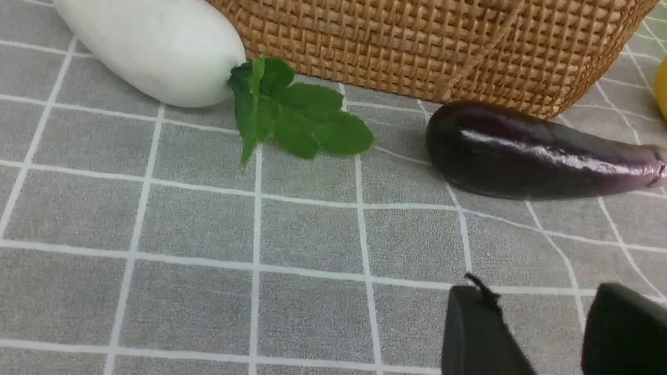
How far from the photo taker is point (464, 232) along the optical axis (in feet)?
0.98

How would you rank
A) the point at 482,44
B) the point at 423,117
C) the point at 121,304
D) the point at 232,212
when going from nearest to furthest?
1. the point at 121,304
2. the point at 232,212
3. the point at 482,44
4. the point at 423,117

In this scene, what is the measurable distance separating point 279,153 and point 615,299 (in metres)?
0.21

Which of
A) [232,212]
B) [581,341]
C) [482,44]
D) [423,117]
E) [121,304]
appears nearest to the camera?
[581,341]

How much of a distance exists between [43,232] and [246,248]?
80 millimetres

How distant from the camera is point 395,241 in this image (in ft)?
0.92

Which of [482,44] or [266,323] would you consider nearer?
[266,323]

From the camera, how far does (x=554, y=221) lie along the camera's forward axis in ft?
1.07

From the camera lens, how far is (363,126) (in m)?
0.31

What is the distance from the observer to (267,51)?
1.014 ft

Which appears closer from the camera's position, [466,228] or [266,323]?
[266,323]

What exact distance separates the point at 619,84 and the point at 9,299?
0.45 meters

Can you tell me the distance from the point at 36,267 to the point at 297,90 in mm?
152

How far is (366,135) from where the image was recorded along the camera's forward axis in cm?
31.2

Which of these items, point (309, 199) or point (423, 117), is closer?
point (309, 199)

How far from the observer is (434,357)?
0.24 m

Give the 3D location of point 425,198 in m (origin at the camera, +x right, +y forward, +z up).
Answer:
(0.048, 0.307, -0.006)

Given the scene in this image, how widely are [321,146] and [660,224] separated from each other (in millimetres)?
210

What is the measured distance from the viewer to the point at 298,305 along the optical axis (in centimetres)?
23.8

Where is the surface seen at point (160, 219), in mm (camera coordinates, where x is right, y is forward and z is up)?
(-74, 247, -14)

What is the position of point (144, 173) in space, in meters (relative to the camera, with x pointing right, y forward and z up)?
(-0.086, 0.262, 0.006)

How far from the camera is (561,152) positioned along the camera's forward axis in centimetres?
29.7

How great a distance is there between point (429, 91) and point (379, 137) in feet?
0.13
